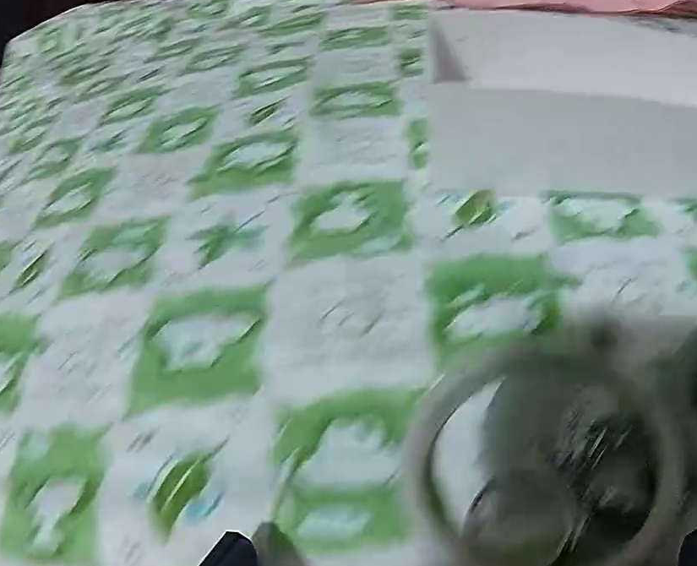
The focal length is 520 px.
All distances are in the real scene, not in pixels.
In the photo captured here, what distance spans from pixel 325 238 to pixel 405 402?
71 millimetres

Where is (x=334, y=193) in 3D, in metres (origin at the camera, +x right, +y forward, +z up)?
(-0.006, 0.200, 0.034)

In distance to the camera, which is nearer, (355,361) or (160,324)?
(355,361)

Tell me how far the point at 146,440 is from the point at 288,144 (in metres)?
0.14

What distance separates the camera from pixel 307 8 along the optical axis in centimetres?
38.0

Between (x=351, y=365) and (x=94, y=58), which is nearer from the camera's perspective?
(x=351, y=365)

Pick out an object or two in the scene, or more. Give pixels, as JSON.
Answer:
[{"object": "blurred pale bangle", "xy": [536, 465]}]

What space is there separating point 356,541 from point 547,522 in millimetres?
46

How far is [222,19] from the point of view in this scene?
15.71 inches

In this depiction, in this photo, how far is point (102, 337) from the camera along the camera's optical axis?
0.17 metres

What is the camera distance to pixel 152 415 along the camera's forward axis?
142 millimetres

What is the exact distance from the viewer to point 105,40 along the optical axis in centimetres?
44.2

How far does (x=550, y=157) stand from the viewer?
17.0 cm

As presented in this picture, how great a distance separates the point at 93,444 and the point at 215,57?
0.911 feet

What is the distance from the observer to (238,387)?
0.474ft

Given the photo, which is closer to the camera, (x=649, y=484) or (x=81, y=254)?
(x=649, y=484)

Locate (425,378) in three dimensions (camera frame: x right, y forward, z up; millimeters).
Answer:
(21, 138, -26)

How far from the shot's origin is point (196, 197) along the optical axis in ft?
0.70
